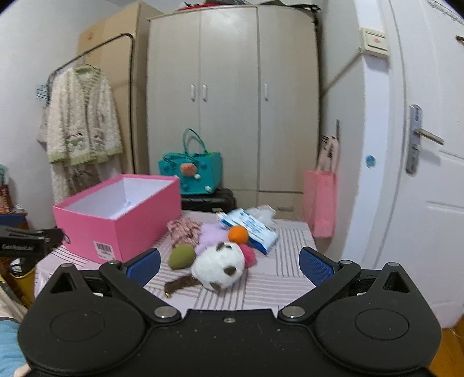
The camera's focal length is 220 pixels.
What would you say the width of the white plush at pixel column 213, row 267 is (mm)? Just the number.
81
Which sits in front relative to the camera, the orange ball at pixel column 237, row 233 or the pink cardboard box at pixel column 118, row 206?
orange ball
